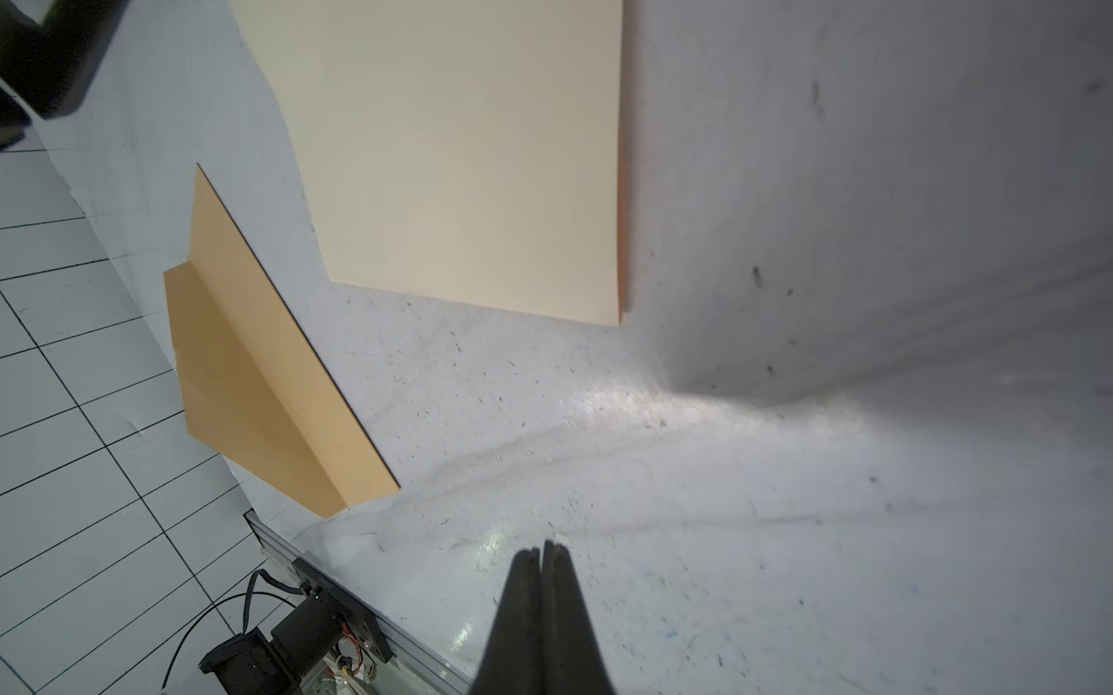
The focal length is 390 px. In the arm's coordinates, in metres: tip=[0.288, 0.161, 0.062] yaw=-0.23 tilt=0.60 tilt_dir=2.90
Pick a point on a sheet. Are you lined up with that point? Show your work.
Sheet: pixel (468, 149)
Where the gripper would land if lowered straight down: (629, 453)
Offset right in the image ~ -0.060 m
Offset up in the image ~ 0.086 m
Image right, in the arm's axes = (cos(yaw), sin(yaw)) = (cos(-0.23), sin(-0.23)) = (0.974, -0.228)
Image up, in the arm's axes = (-sin(yaw), cos(yaw)) = (0.228, 0.974)
Move = offset right * image right + offset up * image up = -0.060 * (0.974, -0.228) + 0.086 * (0.228, 0.974) = (-0.039, 0.097) m
Goal = tip + move = (0.288, 0.161) + (-0.039, 0.097) = (0.249, 0.258) m
Distance to move = sqrt((-0.039)**2 + 0.097**2) = 0.105 m
Lined up (within 0.02 m)? 0.105 >= 0.02, so no
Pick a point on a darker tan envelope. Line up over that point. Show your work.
Darker tan envelope: pixel (254, 385)
Where the gripper would land if lowered straight down: (629, 453)
Offset right in the image ~ -0.310 m
Offset up in the image ~ -0.078 m, after correcting for the viewing angle (in raw pixels, the point is above the landing spot)
Image right, in the arm's axes = (cos(yaw), sin(yaw)) = (cos(-0.23), sin(-0.23)) = (0.974, -0.228)
Image up, in the arm's axes = (-sin(yaw), cos(yaw)) = (0.228, 0.974)
Move = offset right * image right + offset up * image up = -0.310 * (0.974, -0.228) + (-0.078) * (0.228, 0.974) = (-0.320, -0.005) m
Goal = tip + move = (0.288, 0.161) + (-0.320, -0.005) = (-0.032, 0.156) m
Distance to move = sqrt((-0.320)**2 + (-0.005)**2) = 0.320 m
Lined up already (within 0.02 m)? 0.320 >= 0.02, so no
